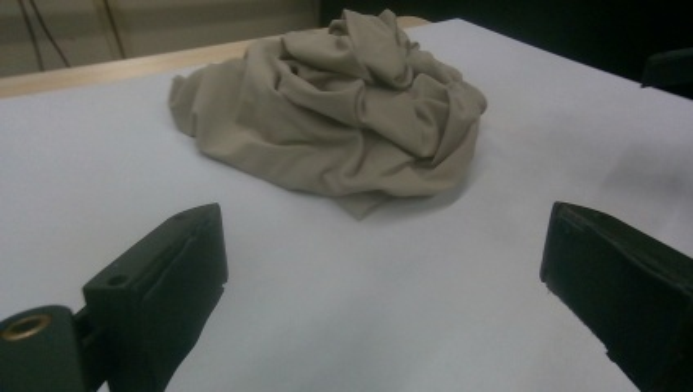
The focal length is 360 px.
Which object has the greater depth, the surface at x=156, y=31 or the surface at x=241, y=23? The surface at x=241, y=23
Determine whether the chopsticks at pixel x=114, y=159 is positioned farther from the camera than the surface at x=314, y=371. No chopsticks in view
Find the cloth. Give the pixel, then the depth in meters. x=339, y=106, 0.224 m
